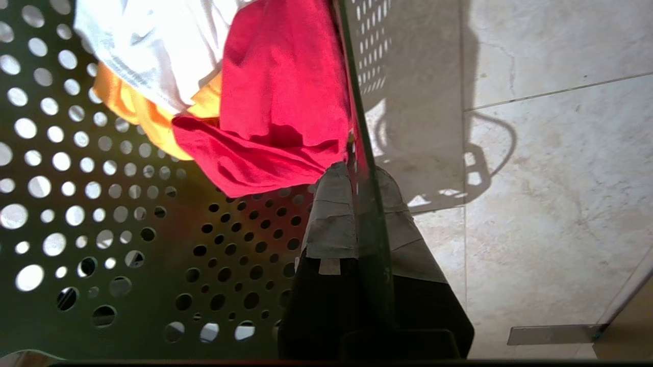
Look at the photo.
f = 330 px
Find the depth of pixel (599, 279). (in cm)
Looks like 69.5 centimetres.
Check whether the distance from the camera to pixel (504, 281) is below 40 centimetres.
no
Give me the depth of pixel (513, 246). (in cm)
The depth is 61.9 centimetres.
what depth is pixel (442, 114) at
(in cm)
Maybe 44.1 centimetres.
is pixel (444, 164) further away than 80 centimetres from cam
no
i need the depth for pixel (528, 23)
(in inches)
Looks like 14.0 inches.
